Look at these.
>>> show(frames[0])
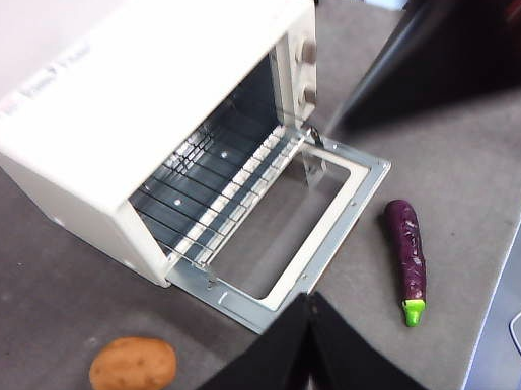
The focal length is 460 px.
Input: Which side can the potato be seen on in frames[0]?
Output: left
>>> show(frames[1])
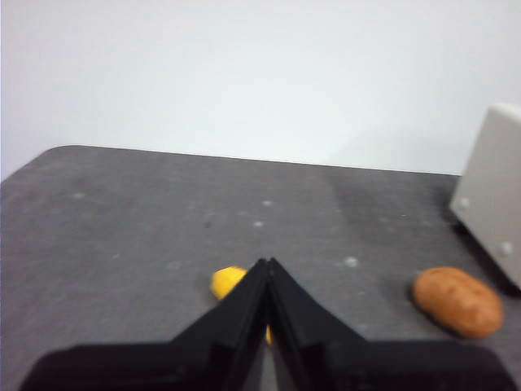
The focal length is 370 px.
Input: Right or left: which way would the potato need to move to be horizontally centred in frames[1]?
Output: left
